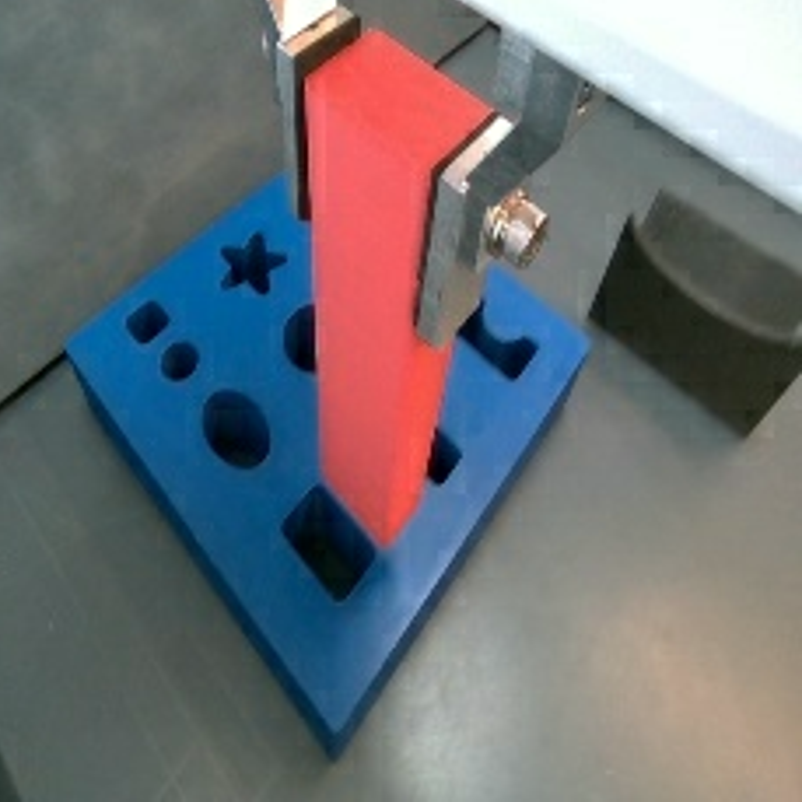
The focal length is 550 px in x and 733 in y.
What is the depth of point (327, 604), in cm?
25.4
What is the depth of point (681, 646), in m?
0.297
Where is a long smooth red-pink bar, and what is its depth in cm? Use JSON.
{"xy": [379, 117], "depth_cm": 12.2}
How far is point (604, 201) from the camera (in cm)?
48.1
